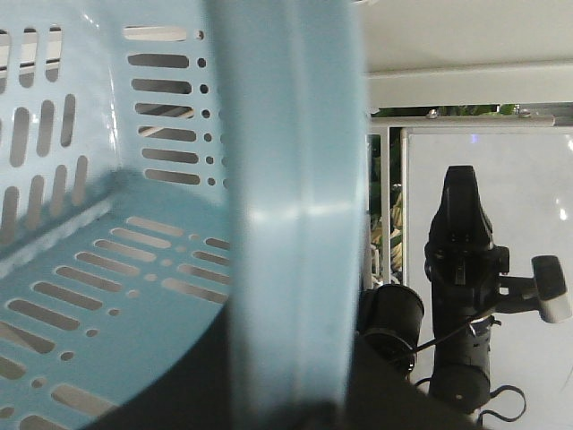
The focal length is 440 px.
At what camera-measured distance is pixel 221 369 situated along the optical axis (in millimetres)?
71

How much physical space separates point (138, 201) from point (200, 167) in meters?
0.050

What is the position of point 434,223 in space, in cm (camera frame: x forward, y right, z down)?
(42.2, 15.2, 2.8)

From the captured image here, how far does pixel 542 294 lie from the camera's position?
1.274 ft

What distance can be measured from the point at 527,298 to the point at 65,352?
37.7 centimetres

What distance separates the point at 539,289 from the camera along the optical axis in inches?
15.37

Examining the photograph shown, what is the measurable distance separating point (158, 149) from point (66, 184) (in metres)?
0.066

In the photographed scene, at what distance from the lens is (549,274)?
1.290 feet

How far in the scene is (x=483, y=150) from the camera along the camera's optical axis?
95.6cm

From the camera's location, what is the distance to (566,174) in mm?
910

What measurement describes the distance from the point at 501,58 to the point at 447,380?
930 mm

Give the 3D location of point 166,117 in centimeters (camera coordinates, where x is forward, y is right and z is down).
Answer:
(31.0, -7.6, -5.4)

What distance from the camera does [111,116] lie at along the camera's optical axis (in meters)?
0.314

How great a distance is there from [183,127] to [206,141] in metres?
0.019

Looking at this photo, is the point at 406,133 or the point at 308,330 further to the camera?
the point at 406,133

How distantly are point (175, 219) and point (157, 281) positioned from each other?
0.055 meters

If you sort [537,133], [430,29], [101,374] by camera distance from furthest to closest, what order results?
[430,29] > [537,133] > [101,374]

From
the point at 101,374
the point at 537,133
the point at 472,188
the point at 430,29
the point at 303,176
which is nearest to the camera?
the point at 303,176

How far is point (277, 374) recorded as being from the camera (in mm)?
66

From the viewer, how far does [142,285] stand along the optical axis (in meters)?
0.261

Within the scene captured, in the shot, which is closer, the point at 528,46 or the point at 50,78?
the point at 50,78

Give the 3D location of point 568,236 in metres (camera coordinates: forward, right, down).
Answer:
(0.934, 0.616, 0.087)

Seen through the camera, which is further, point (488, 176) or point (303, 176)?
point (488, 176)
